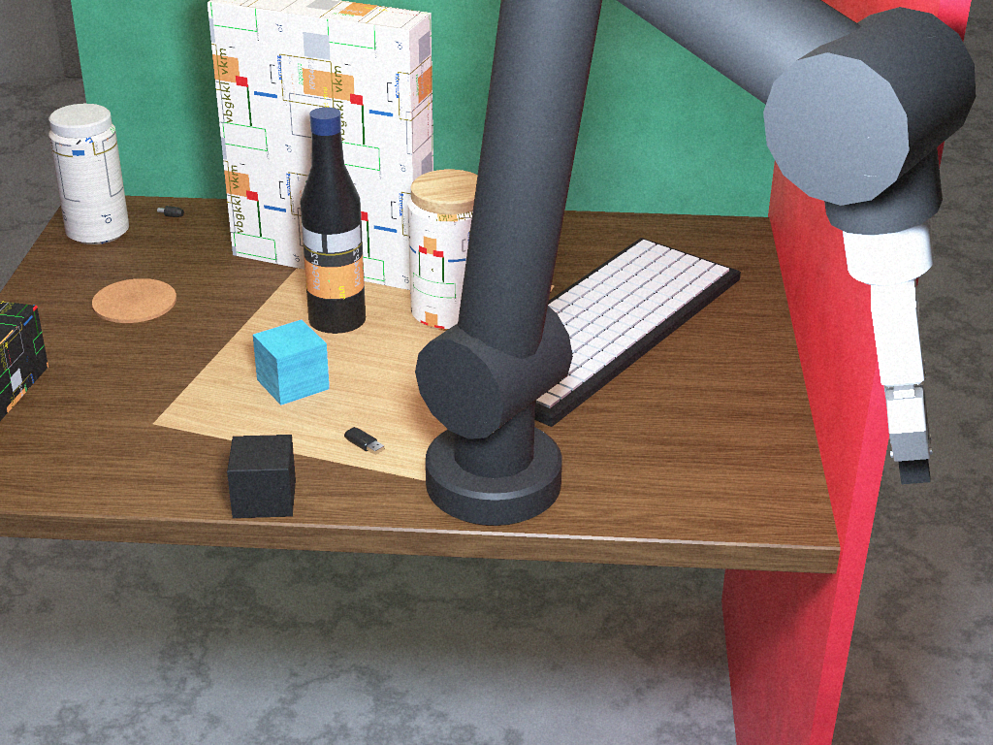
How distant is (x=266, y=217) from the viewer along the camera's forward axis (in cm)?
161.3

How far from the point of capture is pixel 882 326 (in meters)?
0.909

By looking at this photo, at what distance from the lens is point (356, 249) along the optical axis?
148.0 cm

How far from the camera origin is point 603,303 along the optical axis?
154.1 centimetres

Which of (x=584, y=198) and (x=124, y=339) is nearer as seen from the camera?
(x=124, y=339)

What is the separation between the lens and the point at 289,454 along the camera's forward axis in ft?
4.111

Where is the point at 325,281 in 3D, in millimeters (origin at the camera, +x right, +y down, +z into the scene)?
(-173, -92, 1485)

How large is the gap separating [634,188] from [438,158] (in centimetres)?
25.6

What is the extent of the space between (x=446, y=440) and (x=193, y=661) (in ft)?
2.766

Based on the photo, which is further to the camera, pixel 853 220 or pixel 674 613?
pixel 674 613

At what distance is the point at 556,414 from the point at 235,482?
0.313 metres

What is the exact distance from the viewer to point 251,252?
5.398 feet

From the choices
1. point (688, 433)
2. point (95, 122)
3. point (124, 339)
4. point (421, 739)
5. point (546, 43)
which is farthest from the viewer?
point (421, 739)

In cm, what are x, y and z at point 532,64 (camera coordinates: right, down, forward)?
(2.5, -21.6, 102.7)

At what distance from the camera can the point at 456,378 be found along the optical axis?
1194mm

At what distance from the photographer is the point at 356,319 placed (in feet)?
4.986

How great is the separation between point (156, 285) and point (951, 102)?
97.0 centimetres

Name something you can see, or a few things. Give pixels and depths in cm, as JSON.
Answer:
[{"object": "cube", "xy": [262, 476], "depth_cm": 123.7}, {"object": "bottle", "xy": [332, 232], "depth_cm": 145.4}]
